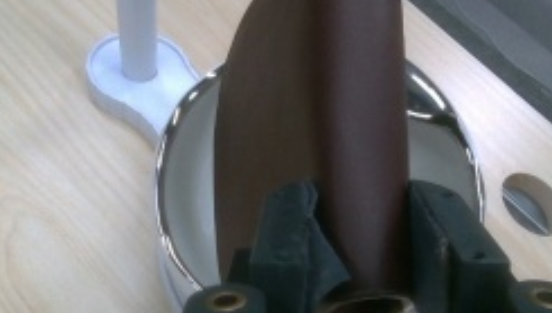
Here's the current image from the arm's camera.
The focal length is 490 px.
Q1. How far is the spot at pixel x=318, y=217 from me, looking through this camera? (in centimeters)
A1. Maybe 9.5 cm.

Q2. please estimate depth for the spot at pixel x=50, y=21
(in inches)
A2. Around 12.5 in.

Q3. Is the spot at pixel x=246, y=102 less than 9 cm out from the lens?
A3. No

